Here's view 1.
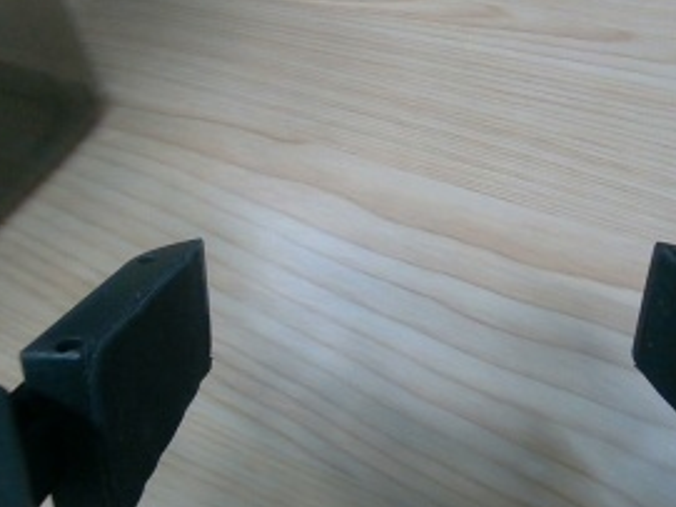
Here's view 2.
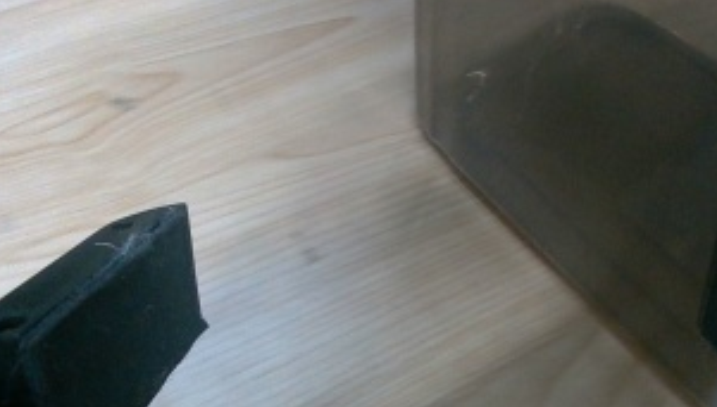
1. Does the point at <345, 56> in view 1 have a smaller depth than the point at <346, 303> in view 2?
No
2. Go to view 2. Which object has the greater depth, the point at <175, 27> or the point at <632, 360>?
The point at <175, 27>
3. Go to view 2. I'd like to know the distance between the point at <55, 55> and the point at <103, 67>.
Roughly 2.0 centimetres
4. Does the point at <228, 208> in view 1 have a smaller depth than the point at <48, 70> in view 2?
Yes
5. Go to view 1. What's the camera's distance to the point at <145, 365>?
Roughly 7.5 centimetres
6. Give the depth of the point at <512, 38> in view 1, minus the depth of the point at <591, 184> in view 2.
8.6 centimetres
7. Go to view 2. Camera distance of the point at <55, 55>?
Roughly 20.0 centimetres
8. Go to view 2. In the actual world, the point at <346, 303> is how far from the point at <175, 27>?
Roughly 13.4 centimetres
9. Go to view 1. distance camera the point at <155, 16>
Roughly 23.5 centimetres
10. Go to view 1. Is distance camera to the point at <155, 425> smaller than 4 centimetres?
No
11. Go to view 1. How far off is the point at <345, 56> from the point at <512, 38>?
Roughly 6.3 centimetres
